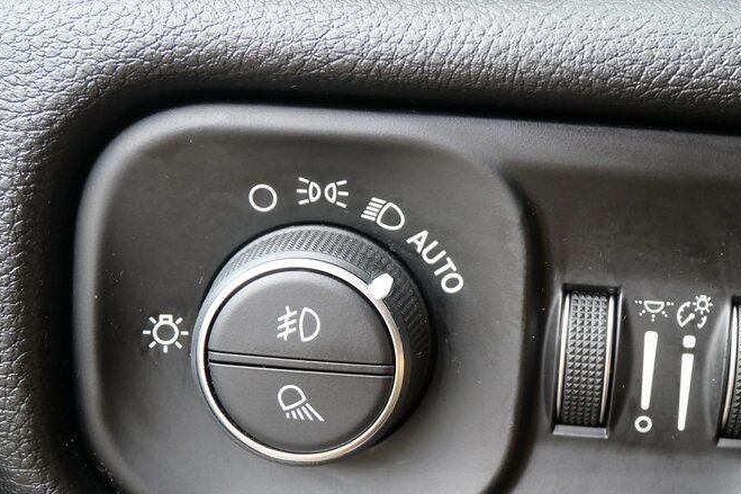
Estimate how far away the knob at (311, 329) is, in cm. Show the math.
Opposite edges: (311, 224), (311, 464)
True size ~ 4.2 cm
Size in pixels = 464 - 224 = 240 px
Focal length ~ 1330 px
Distance = focal length * true size / size in pixels = 1330 * 4.2 / 240 = 23.3 cm
